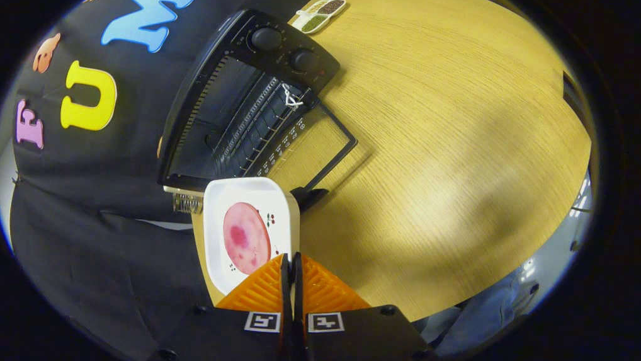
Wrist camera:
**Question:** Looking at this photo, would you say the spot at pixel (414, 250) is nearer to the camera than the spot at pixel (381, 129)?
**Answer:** yes

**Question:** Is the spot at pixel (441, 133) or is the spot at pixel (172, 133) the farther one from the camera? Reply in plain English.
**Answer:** That's the spot at pixel (172, 133).

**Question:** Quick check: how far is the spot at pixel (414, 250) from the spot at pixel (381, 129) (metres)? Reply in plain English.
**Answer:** 0.163 meters or so.

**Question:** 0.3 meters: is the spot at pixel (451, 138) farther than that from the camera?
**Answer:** no

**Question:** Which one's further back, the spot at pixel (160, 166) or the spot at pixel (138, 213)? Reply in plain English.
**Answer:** The spot at pixel (138, 213) is farther.

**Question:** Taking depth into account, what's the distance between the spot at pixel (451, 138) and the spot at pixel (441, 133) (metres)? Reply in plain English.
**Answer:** Approximately 0.014 meters.

